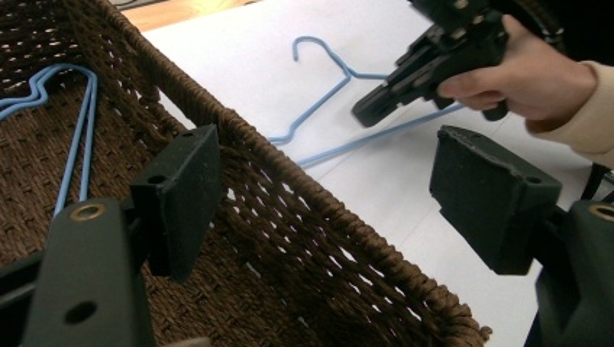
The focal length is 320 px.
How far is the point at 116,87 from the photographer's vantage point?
26.2cm

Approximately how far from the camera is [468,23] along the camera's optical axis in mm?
243

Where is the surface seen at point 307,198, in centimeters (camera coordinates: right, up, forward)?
(0.0, -1.1, 14.3)

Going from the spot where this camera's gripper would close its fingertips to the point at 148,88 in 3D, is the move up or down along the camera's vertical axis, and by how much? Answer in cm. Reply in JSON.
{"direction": "up", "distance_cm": 5.5}

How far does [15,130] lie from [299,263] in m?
0.271

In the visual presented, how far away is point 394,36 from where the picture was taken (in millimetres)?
490

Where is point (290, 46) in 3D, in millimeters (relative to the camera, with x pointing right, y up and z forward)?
(-22, 171, 423)

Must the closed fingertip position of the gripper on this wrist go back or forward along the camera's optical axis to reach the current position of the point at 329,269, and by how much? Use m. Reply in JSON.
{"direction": "forward", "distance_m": 0.047}

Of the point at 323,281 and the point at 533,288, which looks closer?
the point at 323,281

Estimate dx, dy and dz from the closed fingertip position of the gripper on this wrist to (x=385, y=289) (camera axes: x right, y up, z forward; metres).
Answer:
(0.028, -0.054, 0.024)

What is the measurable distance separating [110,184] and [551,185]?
275 millimetres

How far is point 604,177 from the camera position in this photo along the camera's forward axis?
0.373 meters

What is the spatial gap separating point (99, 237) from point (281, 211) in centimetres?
10.7

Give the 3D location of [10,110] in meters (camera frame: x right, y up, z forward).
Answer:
(-0.222, 0.047, 0.234)

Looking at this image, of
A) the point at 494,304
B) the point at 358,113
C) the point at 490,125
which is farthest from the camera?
the point at 490,125

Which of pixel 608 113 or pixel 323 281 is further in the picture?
pixel 608 113

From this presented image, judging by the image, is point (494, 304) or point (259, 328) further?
point (494, 304)

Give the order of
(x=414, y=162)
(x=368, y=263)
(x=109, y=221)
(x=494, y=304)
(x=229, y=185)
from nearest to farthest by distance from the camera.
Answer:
(x=109, y=221), (x=368, y=263), (x=229, y=185), (x=494, y=304), (x=414, y=162)

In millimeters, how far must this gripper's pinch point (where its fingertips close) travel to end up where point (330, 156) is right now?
206

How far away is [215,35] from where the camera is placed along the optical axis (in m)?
0.411

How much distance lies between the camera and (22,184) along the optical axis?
23.5 centimetres

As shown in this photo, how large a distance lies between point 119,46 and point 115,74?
3.8 centimetres

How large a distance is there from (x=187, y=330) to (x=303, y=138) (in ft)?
0.651

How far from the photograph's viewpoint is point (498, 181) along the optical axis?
81 millimetres

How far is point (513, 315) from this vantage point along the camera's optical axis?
24.2cm

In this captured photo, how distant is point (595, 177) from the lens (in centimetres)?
36.8

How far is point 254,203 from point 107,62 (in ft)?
0.606
